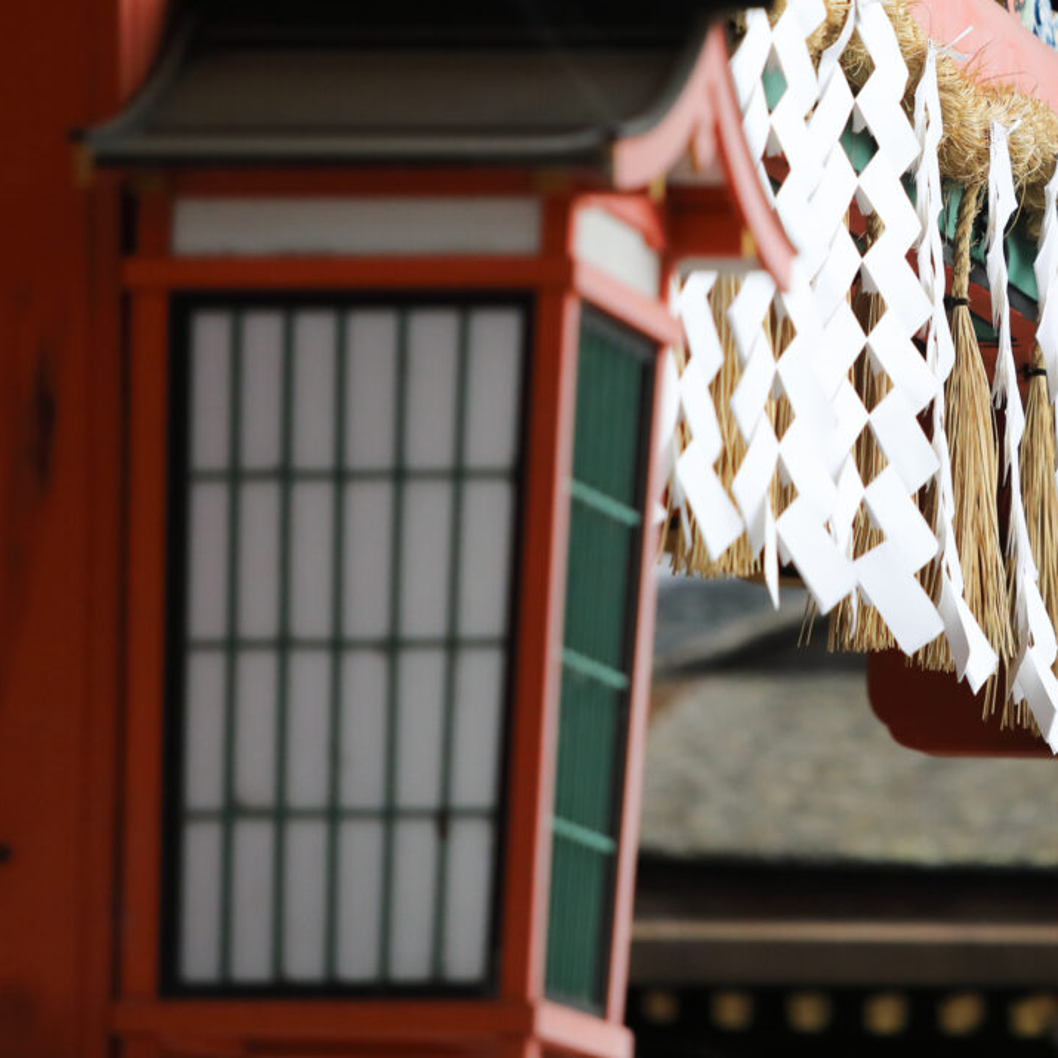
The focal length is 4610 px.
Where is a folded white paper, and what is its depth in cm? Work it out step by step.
Pixel: (1008, 401)
Opposite edges: (995, 127), (1048, 747)
Size in pixels = √((1048 − 995)² + (747 − 127)²) = 622 px
True size ≈ 66.8 cm
Depth = focal length × true size ÷ size in pixels = 4610 × 66.8 ÷ 622 = 495.1 cm
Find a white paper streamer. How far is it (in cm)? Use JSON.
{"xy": [895, 342], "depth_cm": 450.4}
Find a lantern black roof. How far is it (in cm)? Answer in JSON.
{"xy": [422, 56], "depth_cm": 346.0}
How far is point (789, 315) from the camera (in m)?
4.308
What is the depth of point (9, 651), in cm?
338.7
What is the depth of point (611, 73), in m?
3.429
